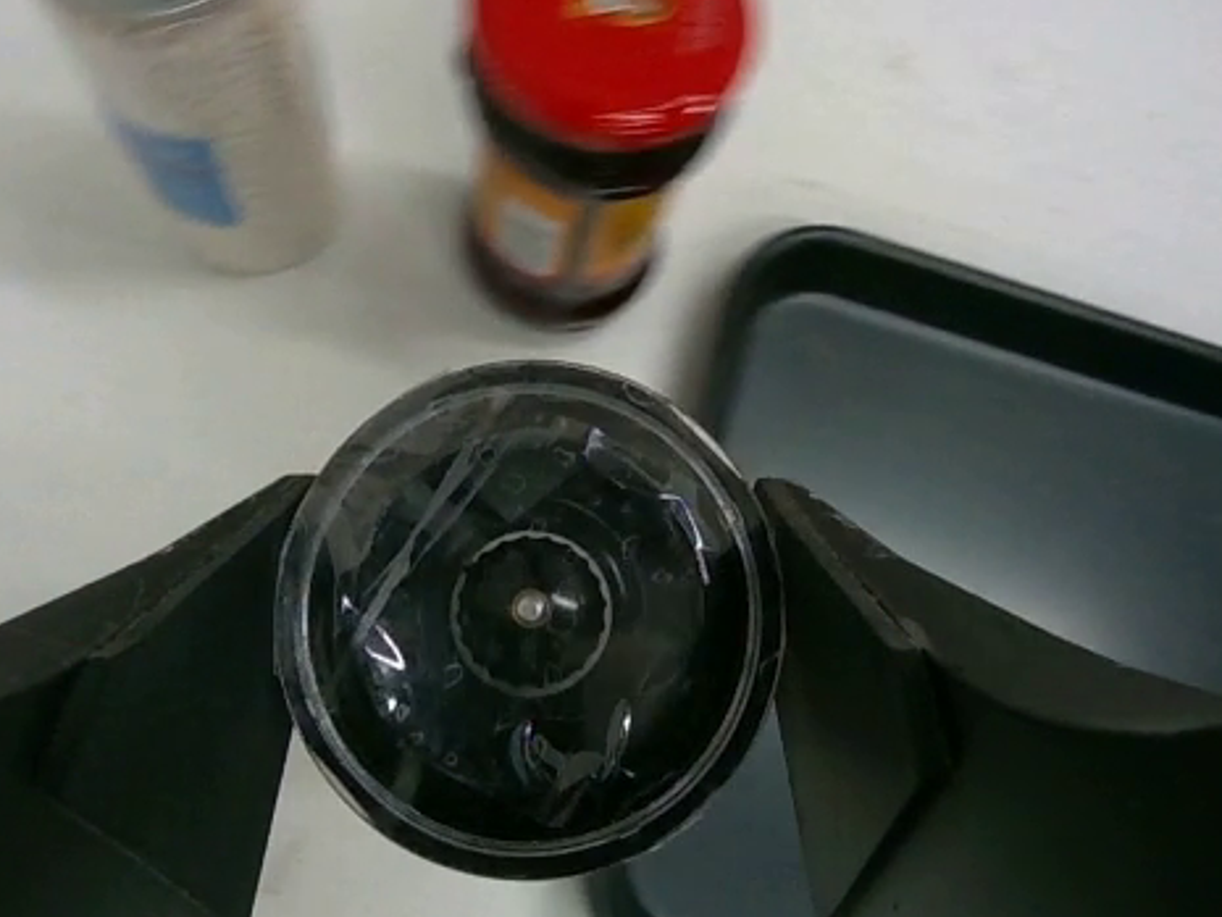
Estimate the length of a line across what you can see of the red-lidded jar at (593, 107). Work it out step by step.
Actual size ≈ 5.5 cm
Endpoints: (478, 106), (722, 109)
Size in the image = √((722 − 478)² + (109 − 106)²) = 244 px
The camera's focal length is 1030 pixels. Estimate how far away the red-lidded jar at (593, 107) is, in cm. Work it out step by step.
Depth = focal length × actual size / size in the image = 1030 × 5.5 / 244 = 23.2 cm
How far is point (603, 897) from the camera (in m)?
0.28
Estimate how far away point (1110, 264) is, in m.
0.38
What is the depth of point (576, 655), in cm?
12.3
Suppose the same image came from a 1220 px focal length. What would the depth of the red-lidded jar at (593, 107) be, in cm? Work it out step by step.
Depth = focal length × actual size / size in the image = 1220 × 5.5 / 244 = 27.5 cm
